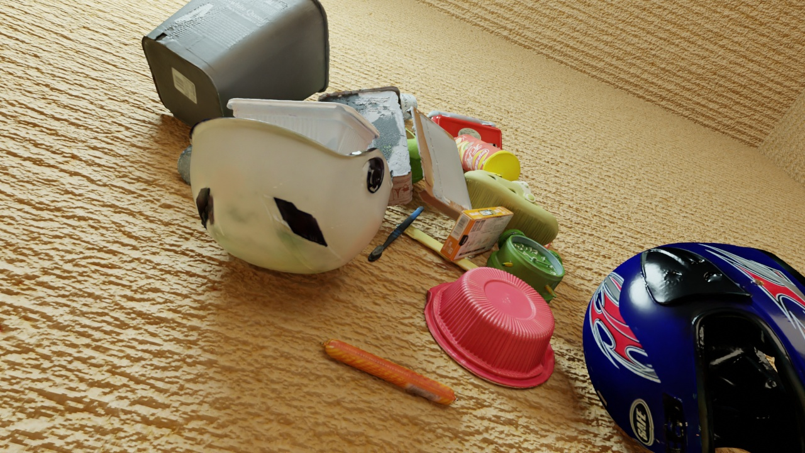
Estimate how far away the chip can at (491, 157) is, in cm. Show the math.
Edge pixels: (456, 145), (520, 172)
Actual size parallel to the image plane ≈ 13.4 cm
Size in pixels = sqrt((520 - 456)^2 + (172 - 145)^2) = 69 px
Focal length ≈ 580 px
Depth = focal length * actual size / size in pixels = 580 * 13.4 / 69 = 112.6 cm
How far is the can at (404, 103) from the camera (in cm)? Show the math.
Edge pixels: (360, 92), (409, 119)
Actual size parallel to the image plane ≈ 12.3 cm
Size in pixels = sqrt((409 - 360)^2 + (119 - 92)^2) = 56 px
Depth = focal length * actual size / size in pixels = 580 * 12.3 / 56 = 127.4 cm
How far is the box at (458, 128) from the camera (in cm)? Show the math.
Edge pixels: (427, 115), (501, 133)
Actual size parallel to the image plane ≈ 17.2 cm
Size in pixels = sqrt((501 - 427)^2 + (133 - 115)^2) = 76 px
Depth = focal length * actual size / size in pixels = 580 * 17.2 / 76 = 131.3 cm
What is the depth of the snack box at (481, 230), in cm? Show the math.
Edge pixels: (442, 255), (512, 213)
Actual size parallel to the image plane ≈ 12.8 cm
Size in pixels = sqrt((512 - 442)^2 + (255 - 213)^2) = 82 px
Depth = focal length * actual size / size in pixels = 580 * 12.8 / 82 = 90.5 cm
